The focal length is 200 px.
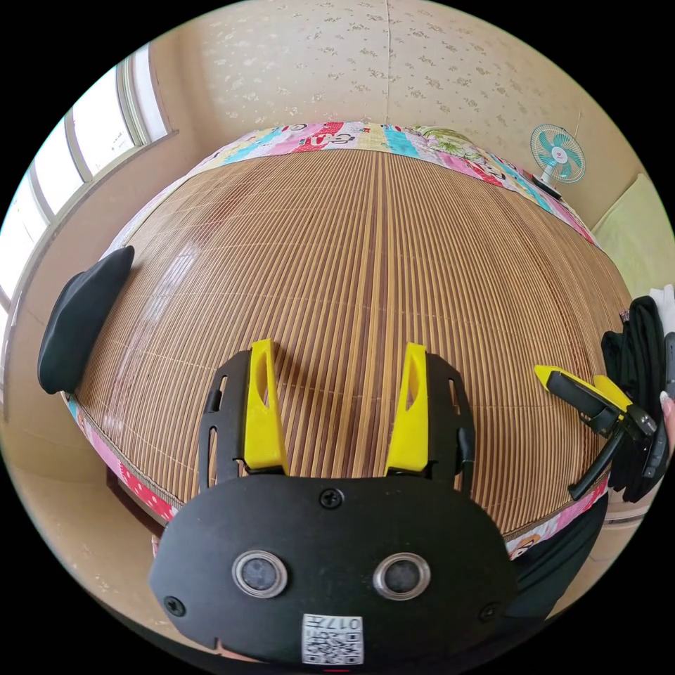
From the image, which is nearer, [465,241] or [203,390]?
[203,390]

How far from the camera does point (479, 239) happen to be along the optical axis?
0.24m

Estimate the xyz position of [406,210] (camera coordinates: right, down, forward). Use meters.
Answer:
(0.103, -0.211, 0.260)

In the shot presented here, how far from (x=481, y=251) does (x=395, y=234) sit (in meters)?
0.13

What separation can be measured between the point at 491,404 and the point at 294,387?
0.17 m

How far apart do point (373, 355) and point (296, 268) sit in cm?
12.9

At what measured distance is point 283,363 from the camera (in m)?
0.16

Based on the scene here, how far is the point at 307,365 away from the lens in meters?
0.16

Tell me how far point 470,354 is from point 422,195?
12.43 inches

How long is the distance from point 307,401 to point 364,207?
0.29m

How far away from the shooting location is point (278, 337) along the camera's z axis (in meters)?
0.17

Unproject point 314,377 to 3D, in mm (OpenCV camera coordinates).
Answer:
(-21, 25, 156)

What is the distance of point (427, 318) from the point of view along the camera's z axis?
178 mm

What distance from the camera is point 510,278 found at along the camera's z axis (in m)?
0.21

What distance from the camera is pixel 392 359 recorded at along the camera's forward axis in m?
0.16

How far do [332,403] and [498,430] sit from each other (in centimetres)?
14.8

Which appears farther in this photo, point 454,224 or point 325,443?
point 454,224

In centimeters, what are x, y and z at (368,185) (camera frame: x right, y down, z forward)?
(5.0, -30.0, 29.9)

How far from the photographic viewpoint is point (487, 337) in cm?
17.0

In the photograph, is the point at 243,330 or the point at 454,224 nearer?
the point at 243,330

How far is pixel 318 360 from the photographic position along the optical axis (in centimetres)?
16.2
